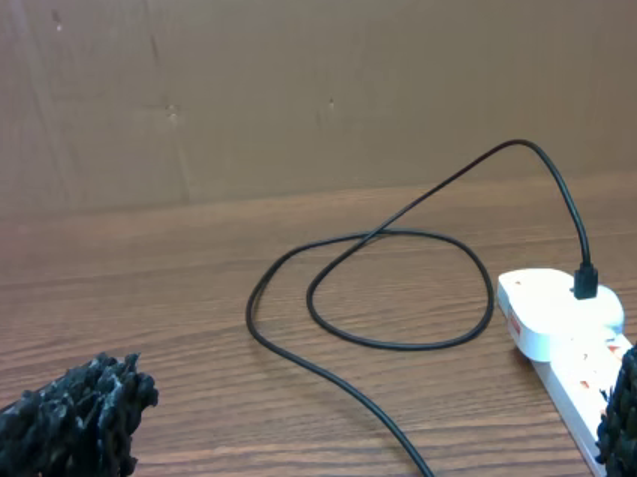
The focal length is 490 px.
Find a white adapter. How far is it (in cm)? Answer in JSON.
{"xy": [564, 327], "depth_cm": 30.2}
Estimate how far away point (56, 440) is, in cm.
7.1
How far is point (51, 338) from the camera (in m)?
0.397
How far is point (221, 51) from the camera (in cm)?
55.9
